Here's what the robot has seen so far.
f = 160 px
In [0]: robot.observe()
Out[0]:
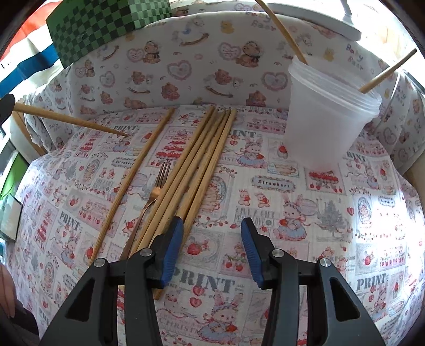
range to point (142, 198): 6 inches
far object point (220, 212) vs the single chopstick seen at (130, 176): The single chopstick seen at (130, 176)
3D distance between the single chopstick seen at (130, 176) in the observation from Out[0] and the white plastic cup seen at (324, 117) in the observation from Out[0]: 8 inches
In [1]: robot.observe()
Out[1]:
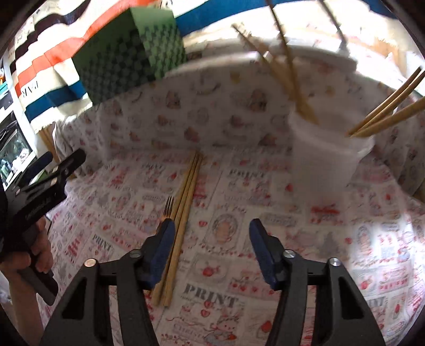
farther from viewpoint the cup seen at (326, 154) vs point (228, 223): Point (228, 223)
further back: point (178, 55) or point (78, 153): Point (178, 55)
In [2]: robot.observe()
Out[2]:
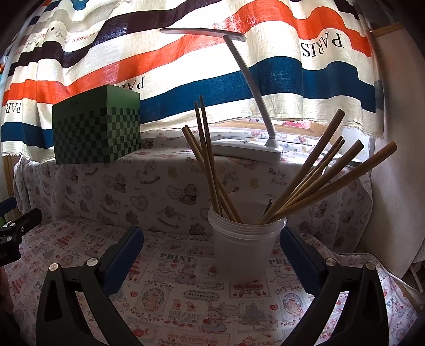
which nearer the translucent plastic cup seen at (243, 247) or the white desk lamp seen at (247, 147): The translucent plastic cup
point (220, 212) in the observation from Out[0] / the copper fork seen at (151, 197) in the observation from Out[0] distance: 3 inches
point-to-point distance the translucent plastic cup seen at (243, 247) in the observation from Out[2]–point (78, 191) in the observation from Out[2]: 14 inches
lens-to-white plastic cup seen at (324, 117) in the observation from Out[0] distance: 4 inches
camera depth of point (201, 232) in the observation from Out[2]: 12 inches
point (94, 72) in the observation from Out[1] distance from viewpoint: 7 inches
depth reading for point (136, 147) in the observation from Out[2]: 13 inches
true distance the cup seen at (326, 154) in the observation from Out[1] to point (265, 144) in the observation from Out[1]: 6 inches
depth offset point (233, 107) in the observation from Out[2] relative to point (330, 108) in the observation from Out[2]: 4 inches
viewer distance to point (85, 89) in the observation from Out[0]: 8 inches
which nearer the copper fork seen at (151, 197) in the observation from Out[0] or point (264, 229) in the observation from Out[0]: Point (264, 229) in the observation from Out[0]
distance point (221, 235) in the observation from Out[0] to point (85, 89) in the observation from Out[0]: 14 inches
